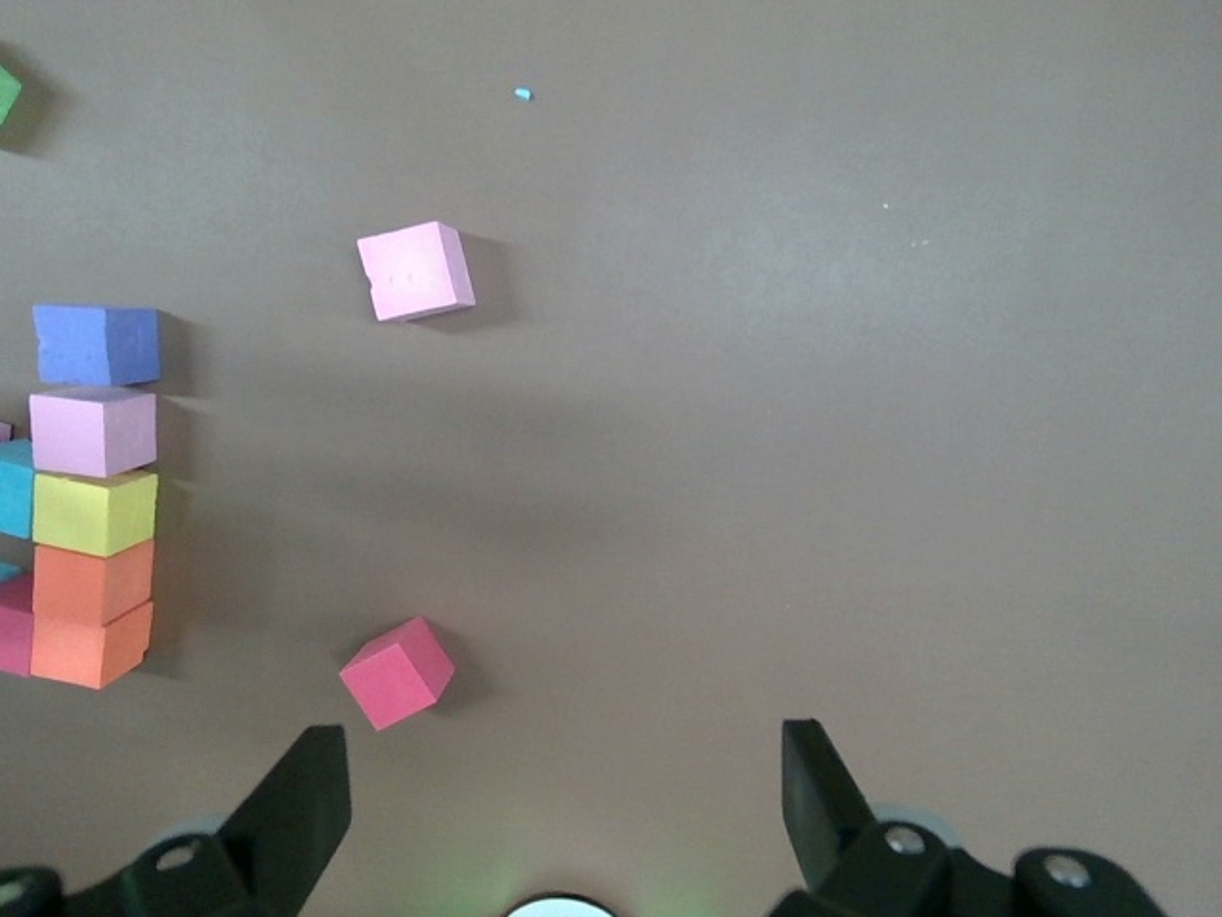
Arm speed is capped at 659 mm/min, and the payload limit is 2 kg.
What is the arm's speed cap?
659 mm/min

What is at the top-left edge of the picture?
Part of a green block

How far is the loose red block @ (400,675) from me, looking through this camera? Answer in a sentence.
It's roughly 59.9 cm from the lens.

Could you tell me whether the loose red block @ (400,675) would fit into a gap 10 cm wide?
yes

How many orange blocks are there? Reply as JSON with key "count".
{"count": 2}

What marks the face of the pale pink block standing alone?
It has a few small dents in its surface.

